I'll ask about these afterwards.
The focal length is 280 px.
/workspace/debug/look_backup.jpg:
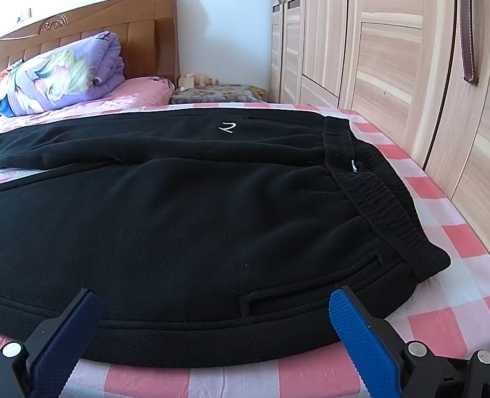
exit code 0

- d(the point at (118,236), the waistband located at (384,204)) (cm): 26.7
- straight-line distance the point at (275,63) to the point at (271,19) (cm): 42.8
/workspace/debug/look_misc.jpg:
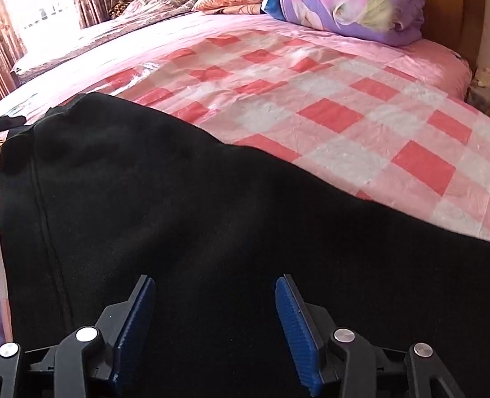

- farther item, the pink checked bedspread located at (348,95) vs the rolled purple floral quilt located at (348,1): rolled purple floral quilt
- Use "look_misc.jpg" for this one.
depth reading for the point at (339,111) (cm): 28.3
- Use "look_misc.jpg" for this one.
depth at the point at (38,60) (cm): 169.3
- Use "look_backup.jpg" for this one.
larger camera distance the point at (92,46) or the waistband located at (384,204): point at (92,46)
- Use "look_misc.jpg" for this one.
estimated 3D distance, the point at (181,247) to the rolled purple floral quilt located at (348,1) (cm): 112.5
